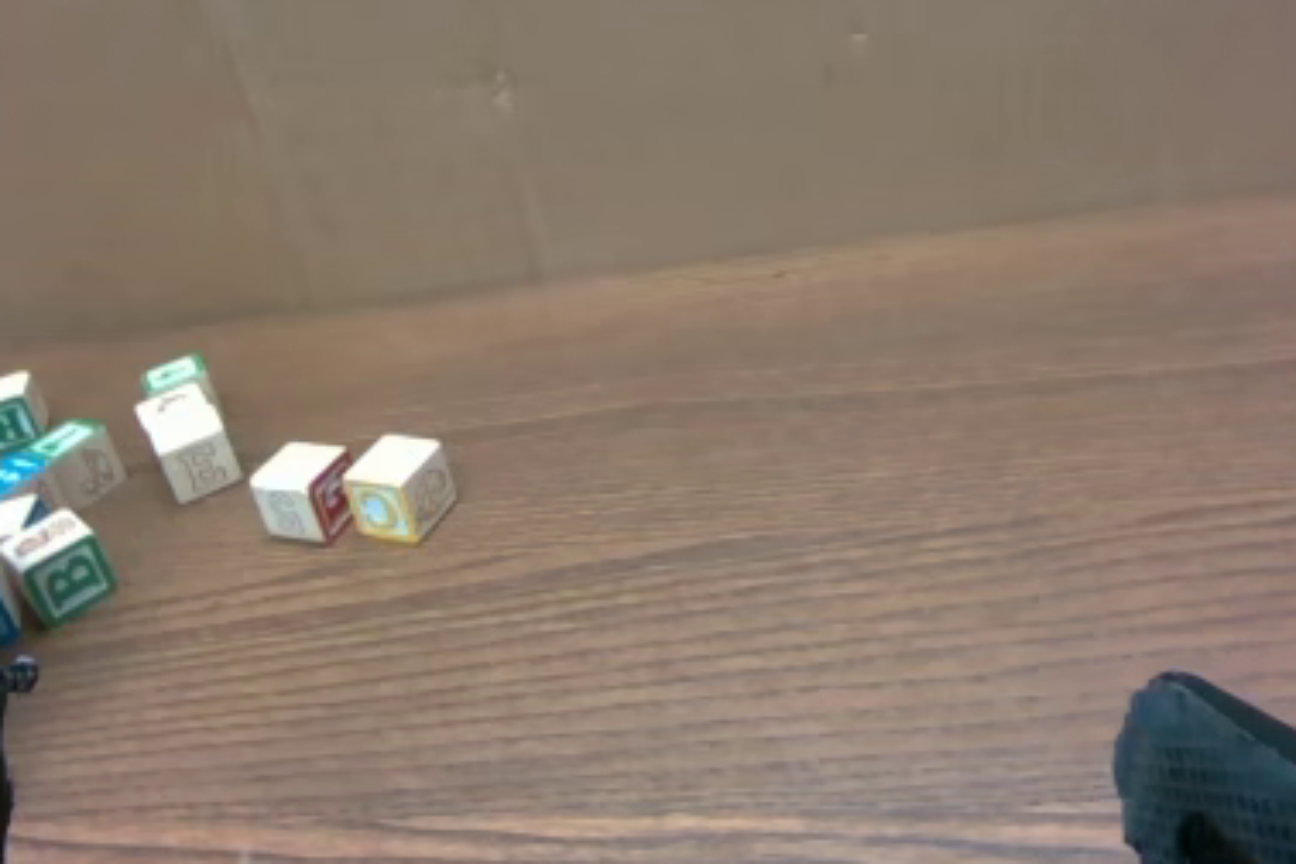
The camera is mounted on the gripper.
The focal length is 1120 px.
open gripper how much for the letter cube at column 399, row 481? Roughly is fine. 46mm
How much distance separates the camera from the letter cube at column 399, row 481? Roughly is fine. 432mm
